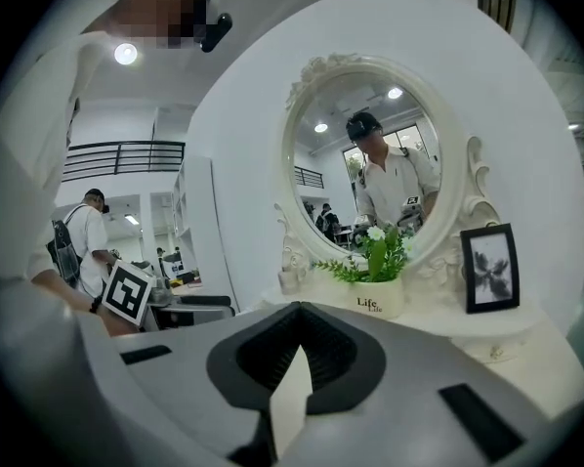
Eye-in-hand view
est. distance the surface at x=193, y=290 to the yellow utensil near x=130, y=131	No yellow utensil in this image
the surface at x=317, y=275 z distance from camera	48.5 centimeters
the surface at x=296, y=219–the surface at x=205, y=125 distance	200.9 centimeters
